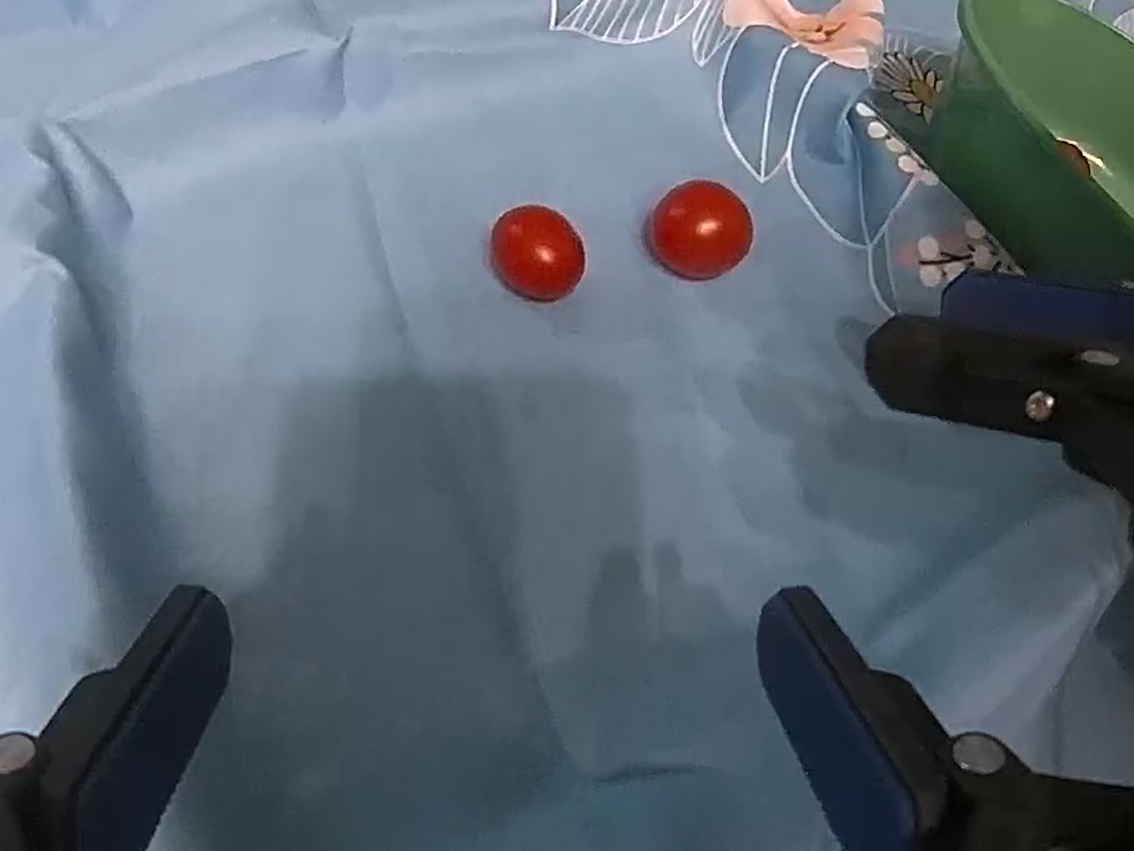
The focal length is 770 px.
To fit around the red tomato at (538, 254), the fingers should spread 0.028 m.
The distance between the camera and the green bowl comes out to 0.173 m.
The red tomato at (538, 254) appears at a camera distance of 0.216 m.
